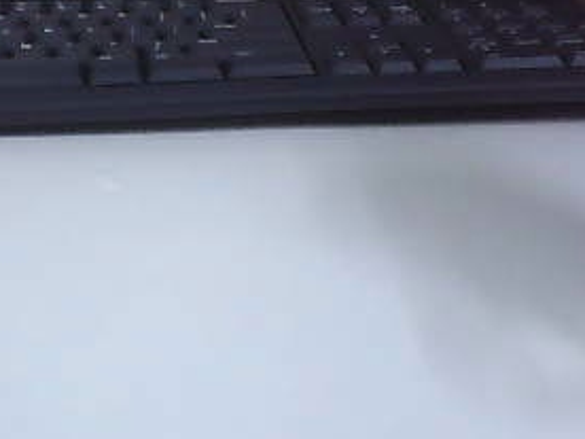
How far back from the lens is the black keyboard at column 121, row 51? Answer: About 410 mm
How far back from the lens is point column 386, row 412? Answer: About 265 mm
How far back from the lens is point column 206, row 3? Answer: About 471 mm
